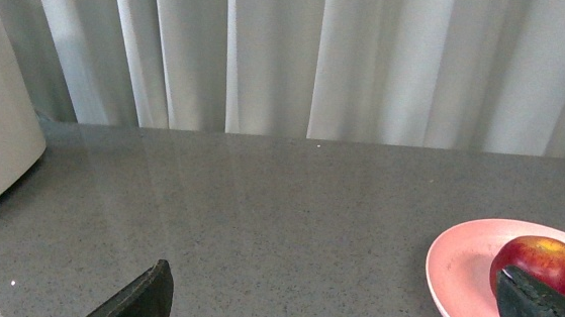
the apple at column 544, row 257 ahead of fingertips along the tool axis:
0.205 meters
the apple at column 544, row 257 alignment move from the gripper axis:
0.217 meters right / 0.162 meters down
